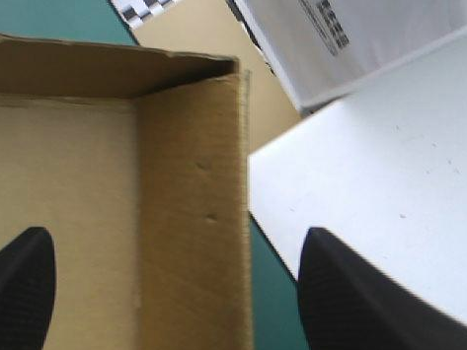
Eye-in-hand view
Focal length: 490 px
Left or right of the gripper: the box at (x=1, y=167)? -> left
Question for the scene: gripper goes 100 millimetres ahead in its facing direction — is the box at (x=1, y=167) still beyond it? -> yes
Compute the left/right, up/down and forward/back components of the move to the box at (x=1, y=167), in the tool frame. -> left by 100 millimetres, then down by 46 millimetres, then forward by 158 millimetres
